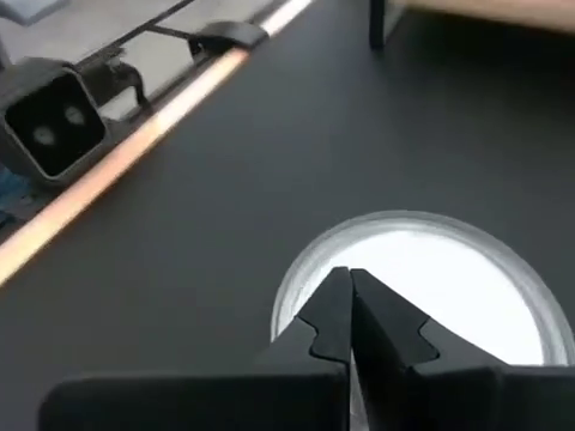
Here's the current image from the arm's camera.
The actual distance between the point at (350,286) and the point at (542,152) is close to 17.4 cm.
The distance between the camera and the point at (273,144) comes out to 22.2 cm.
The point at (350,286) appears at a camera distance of 9.0 cm.
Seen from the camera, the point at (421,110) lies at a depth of 23.3 cm.
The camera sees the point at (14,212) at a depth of 20.1 cm.
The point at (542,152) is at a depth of 20.2 cm.
